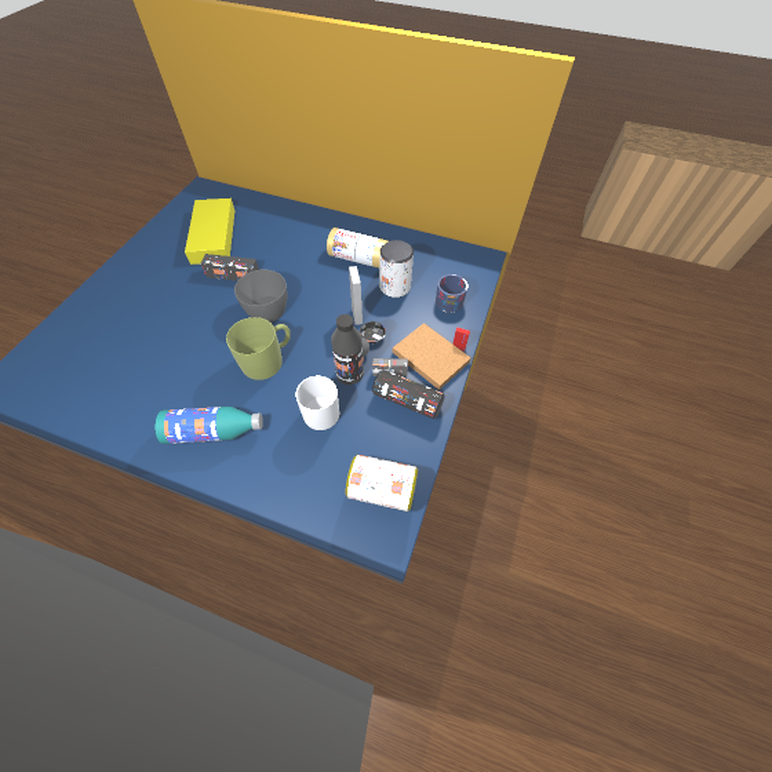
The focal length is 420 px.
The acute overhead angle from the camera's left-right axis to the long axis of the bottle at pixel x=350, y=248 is 20°.
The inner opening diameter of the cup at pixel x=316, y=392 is 2.7 inches.
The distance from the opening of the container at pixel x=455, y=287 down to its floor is 2.0 inches.
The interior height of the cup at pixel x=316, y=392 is 2.8 inches.
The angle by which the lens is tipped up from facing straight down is 33°.
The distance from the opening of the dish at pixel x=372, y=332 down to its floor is 0.5 inches.
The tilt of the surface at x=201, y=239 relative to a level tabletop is 0°.
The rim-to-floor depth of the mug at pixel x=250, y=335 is 3.4 inches.
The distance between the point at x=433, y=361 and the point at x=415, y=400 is 4.8 inches.
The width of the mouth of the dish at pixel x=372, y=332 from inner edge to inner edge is 2.1 inches.
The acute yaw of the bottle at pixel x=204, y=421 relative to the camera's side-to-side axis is 4°.
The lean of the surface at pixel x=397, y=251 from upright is 90°.
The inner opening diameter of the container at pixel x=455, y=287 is 2.3 inches.
